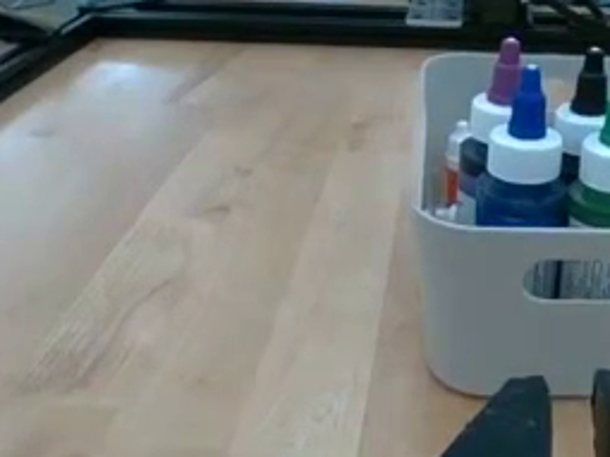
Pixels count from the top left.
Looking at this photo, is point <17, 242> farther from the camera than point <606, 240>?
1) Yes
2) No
1) Yes
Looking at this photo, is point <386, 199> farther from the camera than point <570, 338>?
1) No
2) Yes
2) Yes
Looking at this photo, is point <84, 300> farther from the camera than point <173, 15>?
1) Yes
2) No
2) No
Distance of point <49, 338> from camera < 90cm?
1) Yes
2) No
1) Yes
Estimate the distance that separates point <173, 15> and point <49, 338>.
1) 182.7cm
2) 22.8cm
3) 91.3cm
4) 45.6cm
4) 45.6cm
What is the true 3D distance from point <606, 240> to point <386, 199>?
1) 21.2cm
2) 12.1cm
1) 21.2cm
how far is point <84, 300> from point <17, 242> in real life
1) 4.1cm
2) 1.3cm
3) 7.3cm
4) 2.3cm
3) 7.3cm
